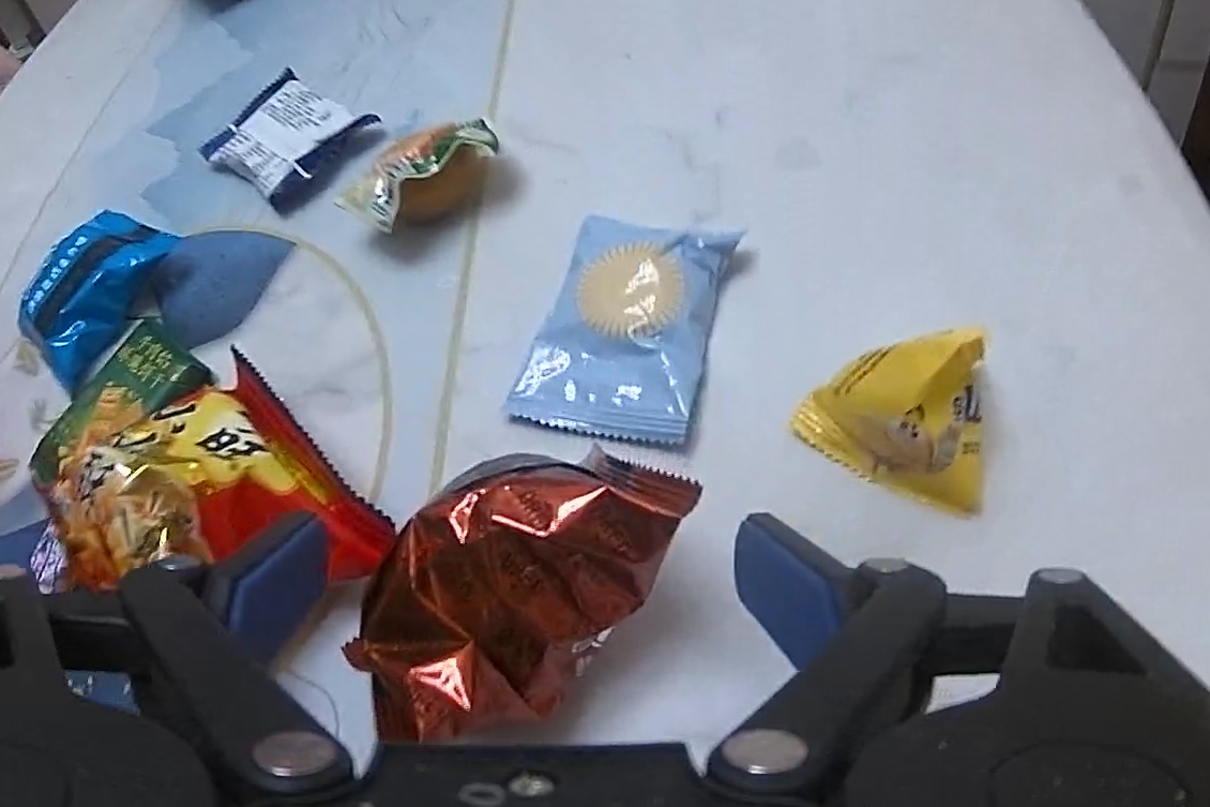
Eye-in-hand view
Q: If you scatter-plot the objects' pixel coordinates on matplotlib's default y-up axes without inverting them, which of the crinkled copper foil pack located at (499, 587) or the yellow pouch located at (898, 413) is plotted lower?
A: The yellow pouch.
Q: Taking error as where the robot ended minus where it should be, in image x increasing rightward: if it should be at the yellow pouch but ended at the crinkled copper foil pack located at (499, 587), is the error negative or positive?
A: Negative.
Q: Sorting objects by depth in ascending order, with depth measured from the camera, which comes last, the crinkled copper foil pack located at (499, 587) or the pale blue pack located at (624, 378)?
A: The pale blue pack.
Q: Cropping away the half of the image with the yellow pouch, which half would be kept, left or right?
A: Left.
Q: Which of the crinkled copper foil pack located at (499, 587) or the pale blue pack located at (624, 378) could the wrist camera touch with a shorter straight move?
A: The crinkled copper foil pack.
